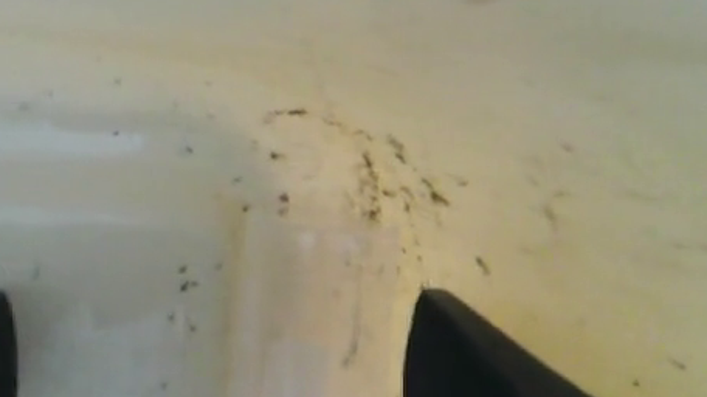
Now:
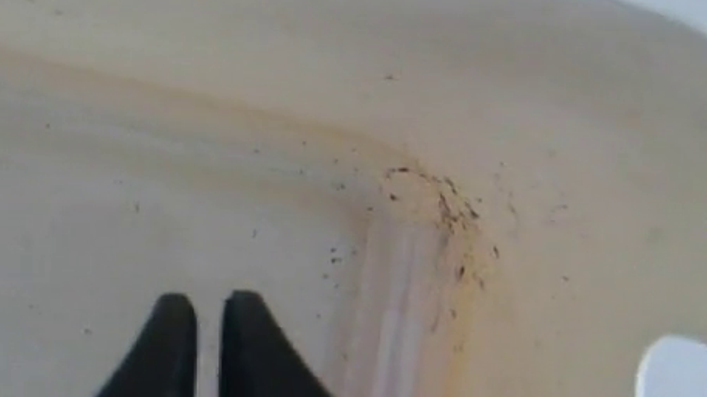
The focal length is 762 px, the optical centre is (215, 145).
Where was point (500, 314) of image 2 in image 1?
hidden
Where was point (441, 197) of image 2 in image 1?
[364, 158]
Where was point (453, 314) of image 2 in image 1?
[363, 347]
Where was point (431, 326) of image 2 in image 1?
[326, 366]
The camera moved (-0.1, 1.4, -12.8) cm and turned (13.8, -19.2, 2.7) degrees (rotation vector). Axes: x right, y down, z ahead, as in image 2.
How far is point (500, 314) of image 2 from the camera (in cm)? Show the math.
In image 1: hidden, so can't triangulate
Depth ~ 22.1 cm
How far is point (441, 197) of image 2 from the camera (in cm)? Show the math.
In image 1: (364, 158)
Lens distortion: small
Without the rotation = (364, 158) rotated by (-13.8, 19.2, -2.7) degrees = (678, 348)
Parallax in x = 678 - 441 = 237 px
Pixels from centre = 678 - 215 = 463 px
Depth = (focal length * move right - pixels from centre * move ahead) / parallax = (762 * (-0.1) - 463 * (-12.8)) / 237 = (-76.2 - (-5926.4)) / 237 = 5850.2 / 237 = 24.7 cm
